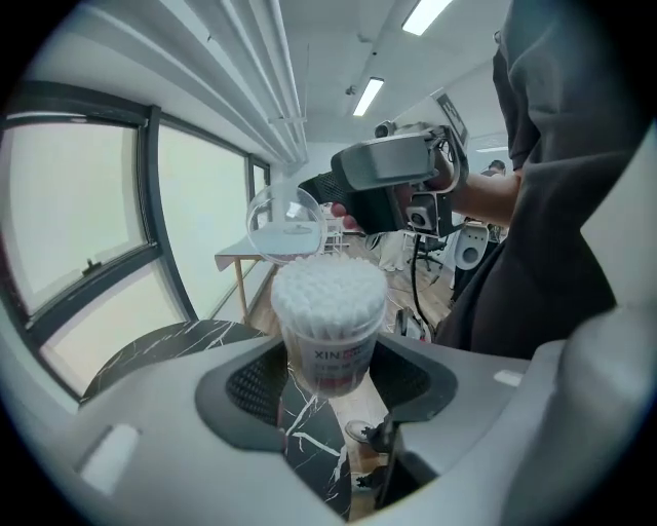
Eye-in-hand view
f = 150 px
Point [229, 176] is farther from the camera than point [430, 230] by one hundred thirty-seven centimetres.
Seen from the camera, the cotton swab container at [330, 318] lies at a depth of six centimetres.
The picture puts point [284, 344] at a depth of nine centimetres.
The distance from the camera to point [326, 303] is seven centimetres.
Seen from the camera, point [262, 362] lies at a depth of seven centimetres.
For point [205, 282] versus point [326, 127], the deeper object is point [326, 127].
